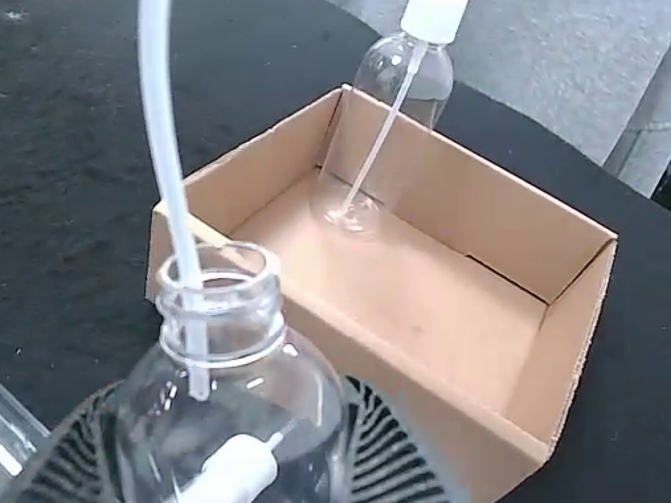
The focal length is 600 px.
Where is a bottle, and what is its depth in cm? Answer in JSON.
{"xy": [406, 69], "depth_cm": 25.3}
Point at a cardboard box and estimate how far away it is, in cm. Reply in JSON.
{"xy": [462, 310], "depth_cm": 29.7}
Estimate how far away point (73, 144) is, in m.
0.305
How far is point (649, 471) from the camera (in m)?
0.258
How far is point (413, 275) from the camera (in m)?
0.305
